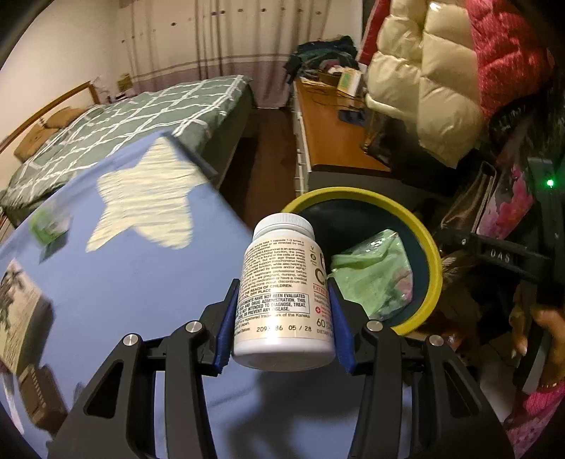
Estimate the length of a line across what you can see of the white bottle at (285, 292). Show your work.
Physical size: about 4.3 cm
Edge pixels: (238, 297), (327, 288)
Size in the image = sqrt((327 - 238)^2 + (297 - 288)^2) = 89 px
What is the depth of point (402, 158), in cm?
42.2
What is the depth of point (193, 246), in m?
0.195
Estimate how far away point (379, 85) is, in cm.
31.7
